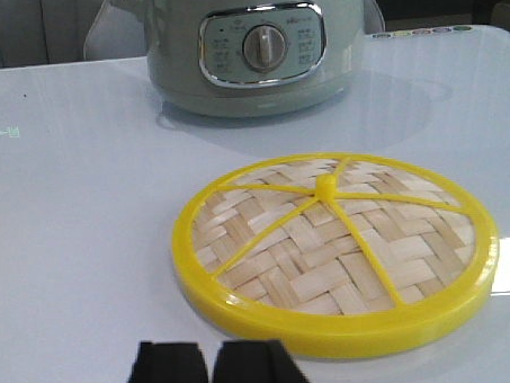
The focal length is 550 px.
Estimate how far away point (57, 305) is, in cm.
37.9
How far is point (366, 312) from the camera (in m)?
0.313
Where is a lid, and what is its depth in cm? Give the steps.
Location: (339, 255)
Endpoints: (173, 255), (497, 255)
Size in the image = 497 − 173 = 324 px
Real size ≈ 20.5 cm
Depth = focal length × real size / size in the image = 550 × 20.5 / 324 = 34.8 cm
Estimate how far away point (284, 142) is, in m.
0.556
